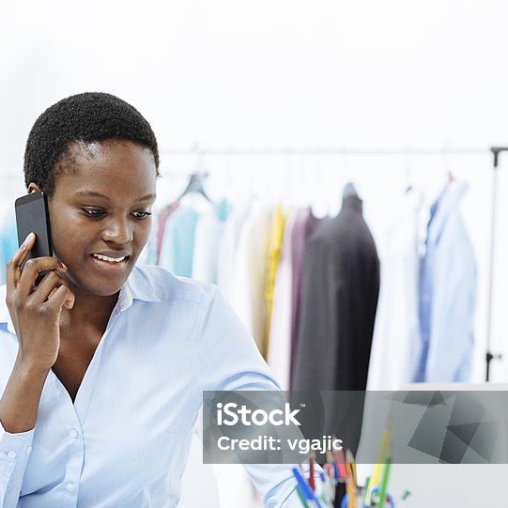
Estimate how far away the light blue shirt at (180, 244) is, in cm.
644.4
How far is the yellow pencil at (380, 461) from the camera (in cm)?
313.4
